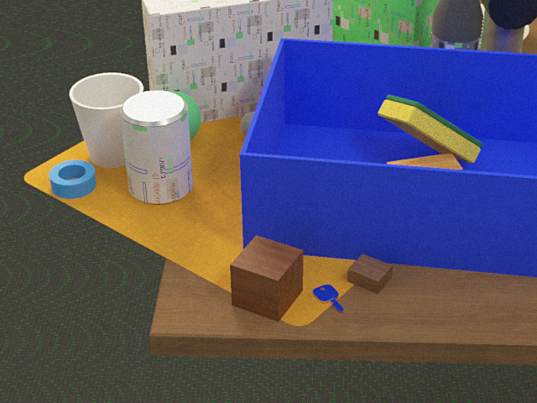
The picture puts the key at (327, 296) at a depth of 1.009 meters.
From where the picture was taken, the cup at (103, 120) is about 1.159 meters away.
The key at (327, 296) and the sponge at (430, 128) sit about 0.240 meters from each other.
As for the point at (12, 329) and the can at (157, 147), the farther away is the point at (12, 329).
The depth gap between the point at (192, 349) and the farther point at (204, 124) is 0.304 meters.
